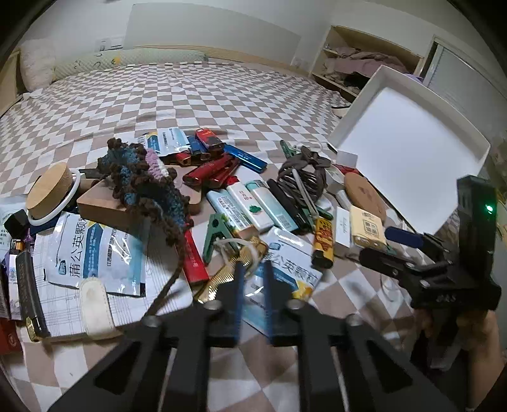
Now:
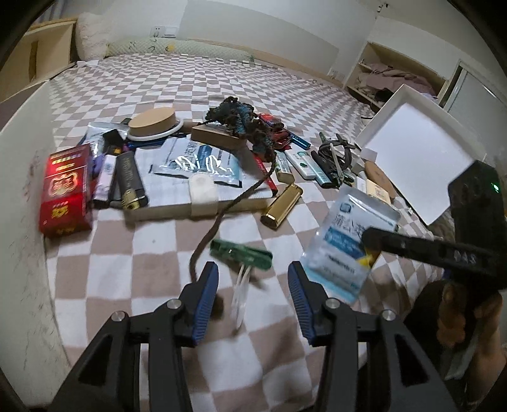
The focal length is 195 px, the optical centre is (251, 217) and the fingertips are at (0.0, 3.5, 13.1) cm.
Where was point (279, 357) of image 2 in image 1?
out of view
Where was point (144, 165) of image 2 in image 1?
[40, 267]
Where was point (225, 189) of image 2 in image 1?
[123, 305]
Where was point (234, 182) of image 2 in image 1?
[132, 290]
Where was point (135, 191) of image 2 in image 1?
[32, 321]
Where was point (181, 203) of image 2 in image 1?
[76, 333]
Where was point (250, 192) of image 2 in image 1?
[158, 303]
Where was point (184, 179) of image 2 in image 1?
[76, 291]
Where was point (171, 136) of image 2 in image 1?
[64, 212]
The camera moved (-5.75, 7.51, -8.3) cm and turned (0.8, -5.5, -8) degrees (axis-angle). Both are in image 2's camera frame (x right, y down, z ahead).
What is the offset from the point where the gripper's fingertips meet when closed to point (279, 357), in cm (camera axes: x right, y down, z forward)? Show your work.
Match in image 1: out of view, so can't triangulate
Depth by eye ≈ 11.4 cm
Right of the camera ≈ 2.0 cm
Down from the camera ≈ 10.1 cm
From the fingertips = (right, down, depth) - fingertips = (2.0, 10.1, 11.4) - (0.0, 3.5, 13.1) = (2.0, 6.6, -1.7) cm
Between the fingers? no
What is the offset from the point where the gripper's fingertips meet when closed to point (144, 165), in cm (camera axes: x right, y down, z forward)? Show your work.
Match in image 1: (40, 267)
Lens distortion: too large to triangulate
Depth by eye ≈ 18.3 cm
Right of the camera ≈ -11.6 cm
Down from the camera ≈ -5.6 cm
From the fingertips = (right, down, depth) - fingertips = (-11.6, -5.6, 18.3) - (0.0, 3.5, 13.1) = (-11.6, -9.1, 5.2) cm
Between the fingers? no
